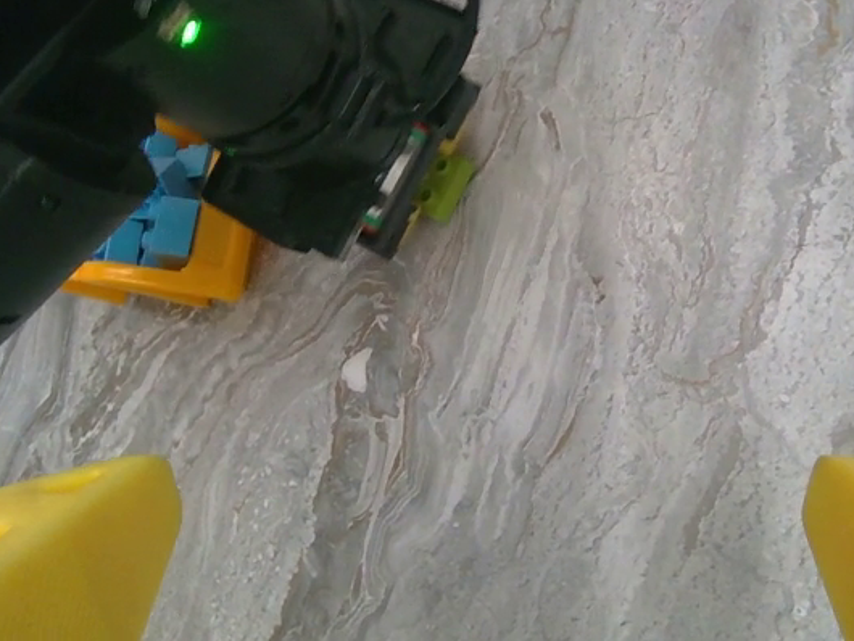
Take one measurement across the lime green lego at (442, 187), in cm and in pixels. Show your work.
Actual size ≈ 3.4 cm
Edge pixels: (428, 216), (460, 154)
Apparent size = sqrt((460 - 428)^2 + (216 - 154)^2) = 70 px
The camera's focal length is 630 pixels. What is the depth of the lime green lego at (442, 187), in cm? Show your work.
Depth = focal length * actual size / apparent size = 630 * 3.4 / 70 = 30.6 cm
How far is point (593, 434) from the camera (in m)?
0.242
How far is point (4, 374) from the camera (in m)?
0.488
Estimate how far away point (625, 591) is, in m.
0.220
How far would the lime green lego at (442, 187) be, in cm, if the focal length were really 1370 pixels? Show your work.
Depth = focal length * actual size / apparent size = 1370 * 3.4 / 70 = 66.5 cm
